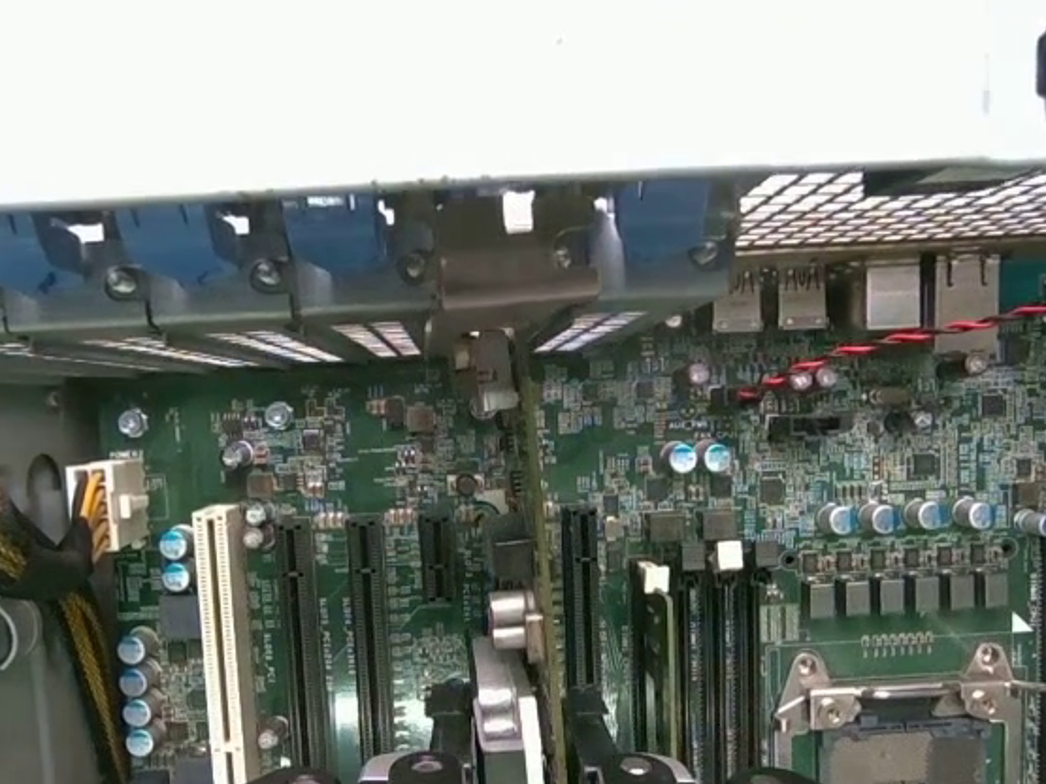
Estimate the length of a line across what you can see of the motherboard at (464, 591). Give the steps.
True size: about 27.6 cm
Opposite edges: (118, 590), (1045, 595)
Size in the image = sqrt((1045 - 118)^2 + (595 - 590)^2) = 927 px
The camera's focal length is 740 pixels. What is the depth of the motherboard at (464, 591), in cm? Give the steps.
Depth = focal length * true size / size in the image = 740 * 27.6 / 927 = 22.0 cm
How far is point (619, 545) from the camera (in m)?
0.22
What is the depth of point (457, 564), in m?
0.22
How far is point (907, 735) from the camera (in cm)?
22.1
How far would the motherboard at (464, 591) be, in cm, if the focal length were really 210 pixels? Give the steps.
Depth = focal length * true size / size in the image = 210 * 27.6 / 927 = 6.3 cm
